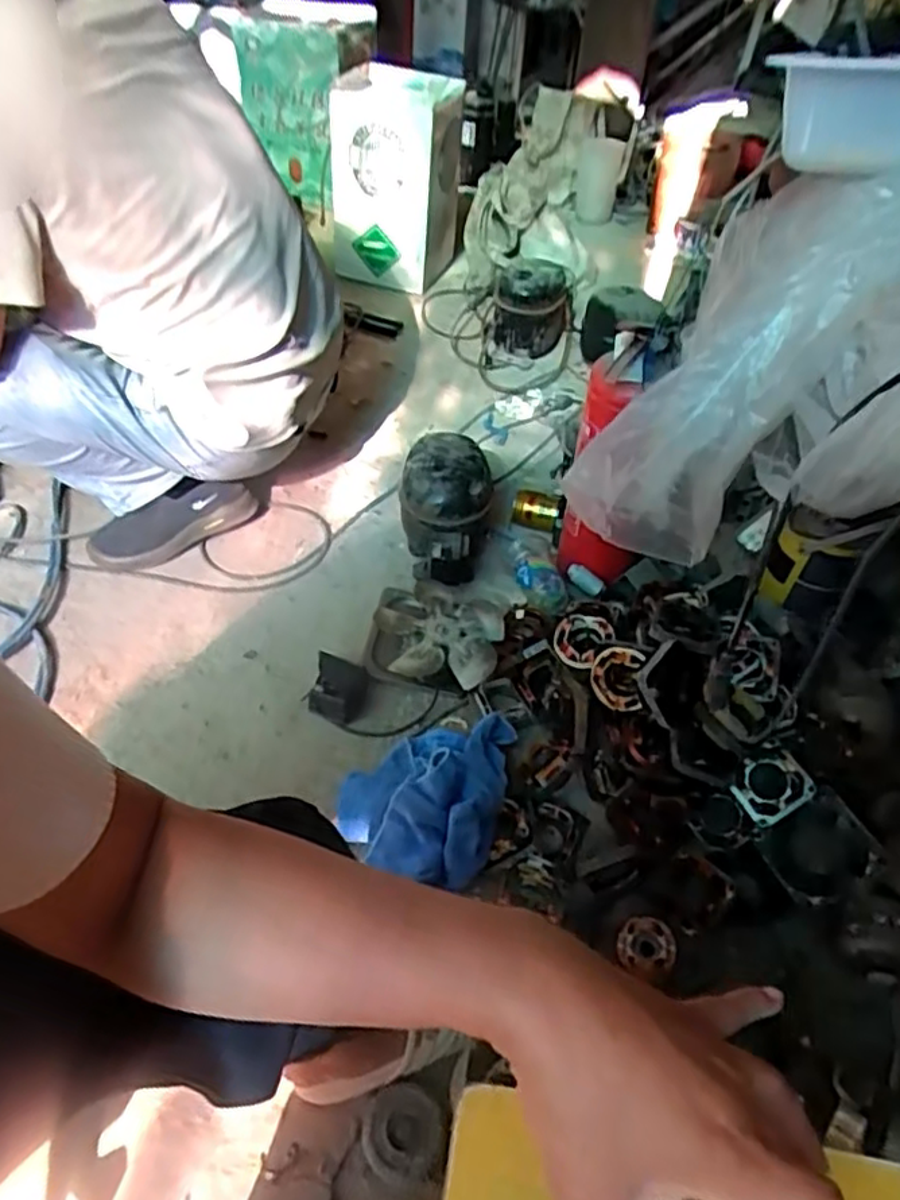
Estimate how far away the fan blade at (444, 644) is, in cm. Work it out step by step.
Edges: (369, 637), (505, 637)
True size ≈ 20.0 cm
Size in pixels = 505 − 369 = 136 px
Focal length ≈ 750 px
Depth = focal length × true size / size in pixels = 750 × 20.0 / 136 = 110.3 cm
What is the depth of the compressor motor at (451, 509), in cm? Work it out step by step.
Edges: (456, 433), (431, 580)
True size ≈ 23.9 cm
Size in pixels = √((456 − 431)² + (580 − 433)²) = 149 px
Depth = focal length × true size / size in pixels = 750 × 23.9 / 149 = 120.3 cm
